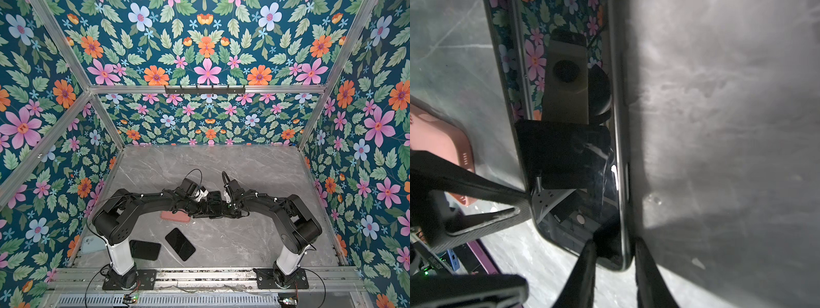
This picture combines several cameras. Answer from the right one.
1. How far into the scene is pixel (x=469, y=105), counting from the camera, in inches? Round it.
5
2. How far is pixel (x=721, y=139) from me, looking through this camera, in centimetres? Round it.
6
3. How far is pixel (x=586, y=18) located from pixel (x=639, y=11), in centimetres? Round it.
2
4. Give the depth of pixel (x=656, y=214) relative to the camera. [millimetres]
86
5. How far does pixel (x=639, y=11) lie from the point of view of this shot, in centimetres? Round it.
6
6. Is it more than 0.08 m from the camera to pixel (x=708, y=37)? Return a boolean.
false
